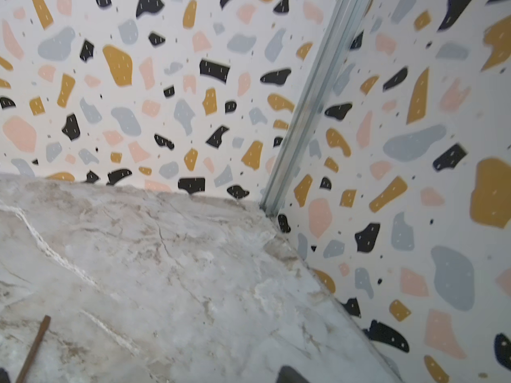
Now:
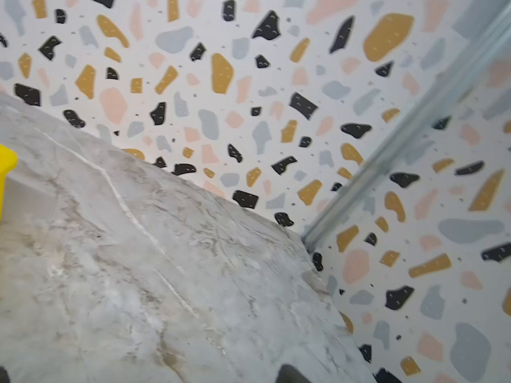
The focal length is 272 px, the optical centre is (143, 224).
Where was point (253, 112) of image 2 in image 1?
[167, 93]
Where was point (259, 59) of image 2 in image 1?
[152, 37]
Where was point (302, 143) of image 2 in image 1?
[227, 109]
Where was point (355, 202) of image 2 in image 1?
[300, 150]
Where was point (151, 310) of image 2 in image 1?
[74, 367]
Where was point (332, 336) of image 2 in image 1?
[307, 308]
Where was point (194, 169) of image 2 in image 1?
[129, 171]
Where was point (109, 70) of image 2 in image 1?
[2, 99]
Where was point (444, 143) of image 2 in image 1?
[364, 61]
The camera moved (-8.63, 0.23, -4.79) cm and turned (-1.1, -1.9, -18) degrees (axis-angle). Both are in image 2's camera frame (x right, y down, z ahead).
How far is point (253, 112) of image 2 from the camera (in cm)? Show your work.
Match in image 1: (167, 93)
Lens distortion: small, but non-square pixels can throw off triangulation
Depth by eye ≈ 51.1 cm
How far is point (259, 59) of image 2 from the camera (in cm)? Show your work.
Match in image 1: (152, 37)
Lens distortion: small, but non-square pixels can throw off triangulation
Depth by eye ≈ 46.9 cm
